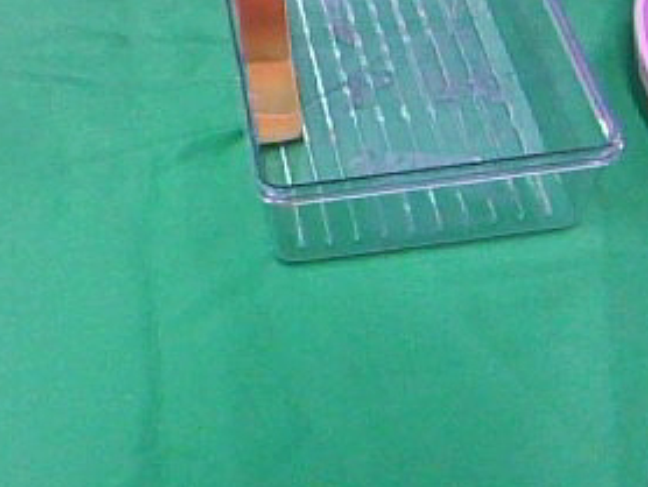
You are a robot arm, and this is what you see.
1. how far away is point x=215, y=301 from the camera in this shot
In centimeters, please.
44 cm
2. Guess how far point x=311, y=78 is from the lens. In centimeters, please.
51 cm
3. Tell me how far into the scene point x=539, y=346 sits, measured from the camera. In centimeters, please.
42 cm
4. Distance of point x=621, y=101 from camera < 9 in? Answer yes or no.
no
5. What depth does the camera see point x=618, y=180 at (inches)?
19 in
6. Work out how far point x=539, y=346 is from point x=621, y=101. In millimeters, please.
134 mm
